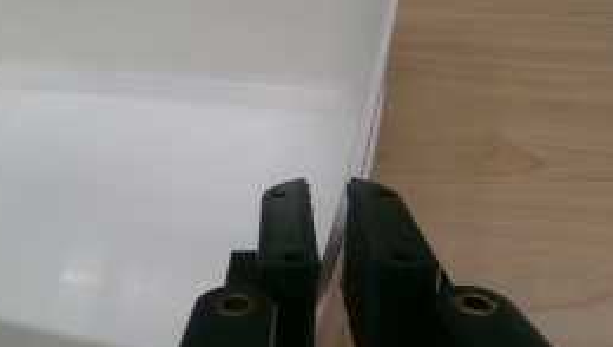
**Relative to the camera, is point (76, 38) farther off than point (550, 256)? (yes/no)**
Yes.

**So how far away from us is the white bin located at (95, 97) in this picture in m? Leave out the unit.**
0.287

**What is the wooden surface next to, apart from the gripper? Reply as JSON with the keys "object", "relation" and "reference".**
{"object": "wooden surface", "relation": "next to", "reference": "white container"}

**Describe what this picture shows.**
A black two-fingered gripper is held over the edge of a smooth white container, with a light wood-grain surface to the right.

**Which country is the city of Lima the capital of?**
Peru

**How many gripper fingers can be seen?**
Two gripper fingers can be seen.

